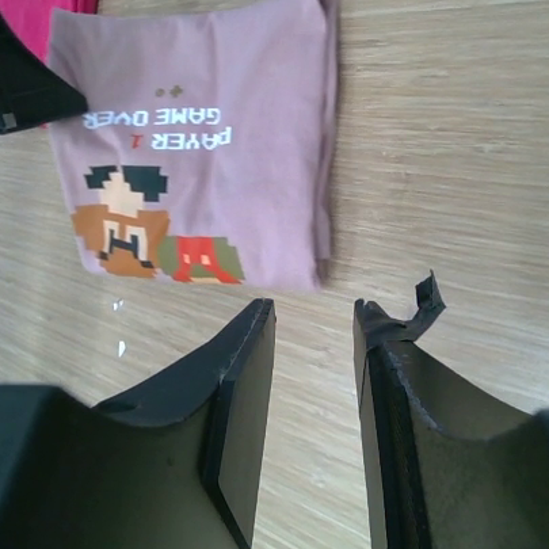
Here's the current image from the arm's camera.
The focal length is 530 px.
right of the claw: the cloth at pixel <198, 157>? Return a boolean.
false
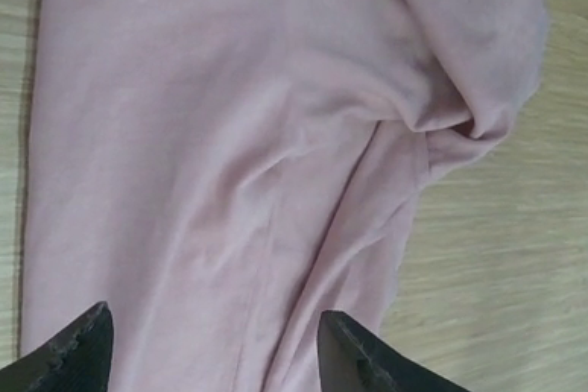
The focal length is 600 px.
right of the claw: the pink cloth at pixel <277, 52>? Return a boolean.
true
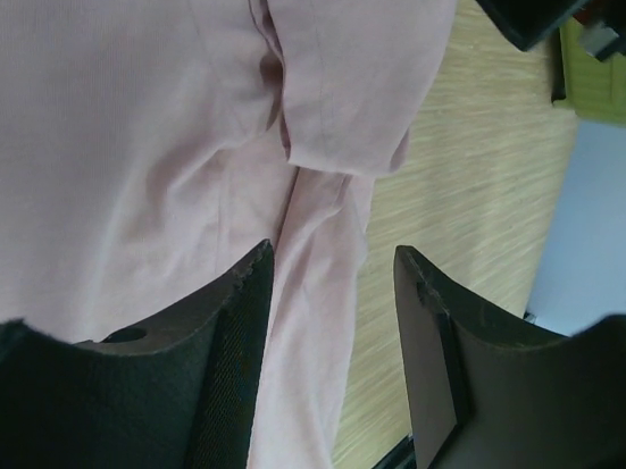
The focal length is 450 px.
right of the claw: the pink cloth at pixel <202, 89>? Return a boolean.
false
